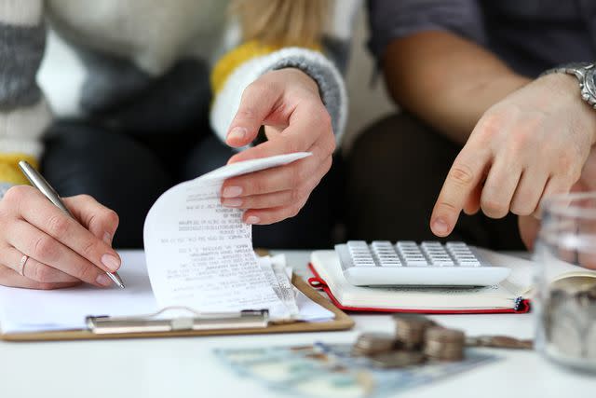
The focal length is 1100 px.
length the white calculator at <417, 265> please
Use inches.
Approx. 4.8 inches

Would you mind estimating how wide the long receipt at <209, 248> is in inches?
Approx. 3.4 inches

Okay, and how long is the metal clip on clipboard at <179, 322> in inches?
Approx. 4.5 inches

